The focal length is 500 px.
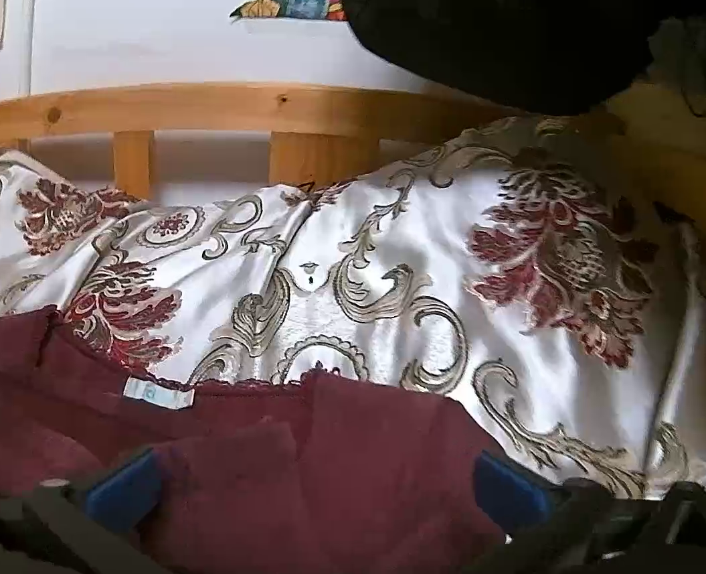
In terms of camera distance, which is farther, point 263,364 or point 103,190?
point 103,190

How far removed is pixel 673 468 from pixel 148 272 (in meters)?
0.381

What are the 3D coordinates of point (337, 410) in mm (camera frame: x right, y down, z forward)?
(-8, 65, 256)

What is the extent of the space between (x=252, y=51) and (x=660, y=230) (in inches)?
18.91

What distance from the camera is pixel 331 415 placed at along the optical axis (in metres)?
0.256

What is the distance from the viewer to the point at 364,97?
20.15 inches

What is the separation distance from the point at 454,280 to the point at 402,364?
0.232 ft

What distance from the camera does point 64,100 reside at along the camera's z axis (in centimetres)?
49.7

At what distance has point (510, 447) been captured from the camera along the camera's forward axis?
9.00 inches

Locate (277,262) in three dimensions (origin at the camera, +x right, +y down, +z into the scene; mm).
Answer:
(-58, -19, 379)

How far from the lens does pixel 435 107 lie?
1.694 feet

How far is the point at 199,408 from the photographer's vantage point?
273mm

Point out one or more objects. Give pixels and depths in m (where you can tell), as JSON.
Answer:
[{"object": "small maroon garment", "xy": [244, 471]}, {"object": "wooden slatted headboard", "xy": [192, 111], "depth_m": 0.511}, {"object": "white satin bedspread", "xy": [412, 285], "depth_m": 0.328}]

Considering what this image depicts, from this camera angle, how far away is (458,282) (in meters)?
0.320

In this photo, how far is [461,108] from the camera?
51.6 centimetres

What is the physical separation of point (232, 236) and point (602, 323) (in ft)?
1.033

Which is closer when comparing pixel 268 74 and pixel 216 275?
pixel 216 275

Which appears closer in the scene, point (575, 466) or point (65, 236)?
point (575, 466)
